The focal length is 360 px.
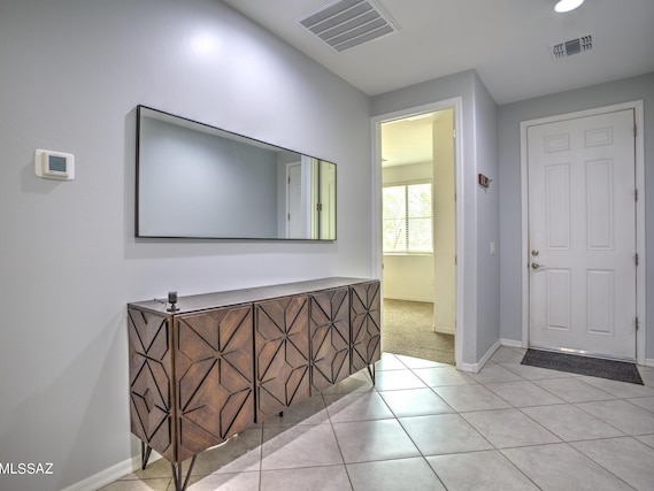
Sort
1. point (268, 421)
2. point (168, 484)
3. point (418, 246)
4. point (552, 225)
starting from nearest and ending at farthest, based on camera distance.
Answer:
point (168, 484)
point (268, 421)
point (552, 225)
point (418, 246)

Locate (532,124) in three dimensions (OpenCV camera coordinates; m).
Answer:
(2.13, -1.25, 3.74)

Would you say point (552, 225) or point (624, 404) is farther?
point (552, 225)

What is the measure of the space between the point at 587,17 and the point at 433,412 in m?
2.77

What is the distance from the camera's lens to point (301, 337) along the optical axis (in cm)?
208

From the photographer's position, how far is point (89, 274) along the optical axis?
61.0 inches

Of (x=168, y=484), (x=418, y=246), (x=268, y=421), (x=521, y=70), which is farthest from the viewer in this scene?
(x=418, y=246)

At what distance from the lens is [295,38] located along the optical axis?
8.39ft

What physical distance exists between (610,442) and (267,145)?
2.68 m

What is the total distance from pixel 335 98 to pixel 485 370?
2.71m

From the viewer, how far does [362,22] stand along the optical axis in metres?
2.35

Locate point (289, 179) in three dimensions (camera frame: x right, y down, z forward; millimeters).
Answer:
(-277, -475, 2581)

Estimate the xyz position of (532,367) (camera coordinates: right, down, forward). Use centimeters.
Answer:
(182, 108, 320)

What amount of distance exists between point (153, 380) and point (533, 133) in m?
4.04

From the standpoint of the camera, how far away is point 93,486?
5.11 ft

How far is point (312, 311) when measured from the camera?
215 cm

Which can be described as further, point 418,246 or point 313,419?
point 418,246

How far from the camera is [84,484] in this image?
153cm

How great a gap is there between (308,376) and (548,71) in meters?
3.22

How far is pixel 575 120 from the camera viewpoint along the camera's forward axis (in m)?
3.54

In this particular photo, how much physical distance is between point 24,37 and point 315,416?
94.3 inches

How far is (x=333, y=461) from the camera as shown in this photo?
5.97 feet

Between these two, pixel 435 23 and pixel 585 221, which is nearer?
pixel 435 23
